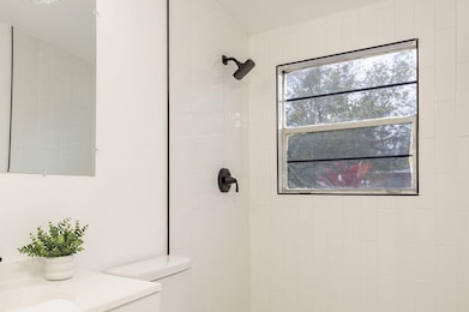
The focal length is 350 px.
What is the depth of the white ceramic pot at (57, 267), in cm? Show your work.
Edge pixels: (43, 267), (74, 267)
Actual size ≈ 10.6 cm
Size in pixels = 74 - 43 = 31 px
Depth = focal length · actual size / size in pixels = 350 · 10.6 / 31 = 119.7 cm
